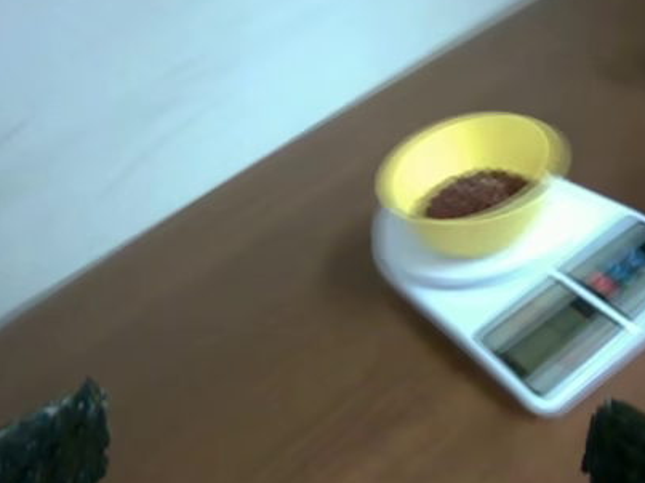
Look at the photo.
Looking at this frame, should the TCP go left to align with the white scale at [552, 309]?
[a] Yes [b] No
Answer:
b
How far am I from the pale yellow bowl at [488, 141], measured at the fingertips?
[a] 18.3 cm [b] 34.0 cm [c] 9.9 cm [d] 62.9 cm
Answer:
b
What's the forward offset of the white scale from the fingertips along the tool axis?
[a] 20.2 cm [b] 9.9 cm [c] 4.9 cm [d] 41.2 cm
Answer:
a
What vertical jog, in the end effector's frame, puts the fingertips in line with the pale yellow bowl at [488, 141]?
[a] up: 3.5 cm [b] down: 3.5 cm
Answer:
b
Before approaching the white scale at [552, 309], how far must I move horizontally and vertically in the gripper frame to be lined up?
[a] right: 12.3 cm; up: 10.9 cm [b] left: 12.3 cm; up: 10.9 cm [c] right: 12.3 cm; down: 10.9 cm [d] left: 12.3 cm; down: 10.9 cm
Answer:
c
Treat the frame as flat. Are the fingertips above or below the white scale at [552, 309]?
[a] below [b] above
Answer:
a
